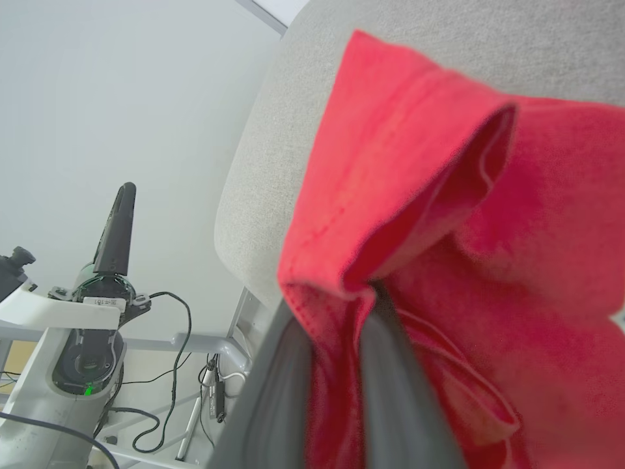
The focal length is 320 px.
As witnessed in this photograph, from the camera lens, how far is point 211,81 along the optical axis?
0.92 meters

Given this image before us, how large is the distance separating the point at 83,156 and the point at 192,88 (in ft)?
1.09

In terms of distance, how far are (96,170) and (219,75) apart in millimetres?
421

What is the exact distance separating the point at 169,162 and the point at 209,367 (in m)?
0.79

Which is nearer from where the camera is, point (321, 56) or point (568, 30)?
point (568, 30)

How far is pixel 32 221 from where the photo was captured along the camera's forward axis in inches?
31.19

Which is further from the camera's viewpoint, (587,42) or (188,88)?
(188,88)

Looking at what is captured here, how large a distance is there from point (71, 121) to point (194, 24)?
406mm

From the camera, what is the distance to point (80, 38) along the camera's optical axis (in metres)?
0.75

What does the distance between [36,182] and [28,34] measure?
33.0 centimetres

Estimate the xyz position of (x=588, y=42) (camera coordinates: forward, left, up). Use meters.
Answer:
(0.152, -0.146, 0.102)

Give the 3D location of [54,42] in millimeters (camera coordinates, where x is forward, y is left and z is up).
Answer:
(728, 593, 440)

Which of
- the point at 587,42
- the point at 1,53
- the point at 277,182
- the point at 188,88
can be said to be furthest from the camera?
the point at 188,88

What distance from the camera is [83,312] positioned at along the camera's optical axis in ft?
0.86

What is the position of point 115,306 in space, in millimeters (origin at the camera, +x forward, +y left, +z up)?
(284, 171, -62)

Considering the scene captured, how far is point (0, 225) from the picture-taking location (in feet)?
2.50

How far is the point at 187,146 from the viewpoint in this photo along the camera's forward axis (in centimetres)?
93.0

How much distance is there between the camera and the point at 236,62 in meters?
0.95

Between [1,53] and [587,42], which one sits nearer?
[587,42]

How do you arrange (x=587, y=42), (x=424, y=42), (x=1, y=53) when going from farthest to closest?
(x=1, y=53), (x=424, y=42), (x=587, y=42)

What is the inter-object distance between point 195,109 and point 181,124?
6.0 centimetres

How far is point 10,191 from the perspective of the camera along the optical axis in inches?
29.82

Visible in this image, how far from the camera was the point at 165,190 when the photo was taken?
92.6cm
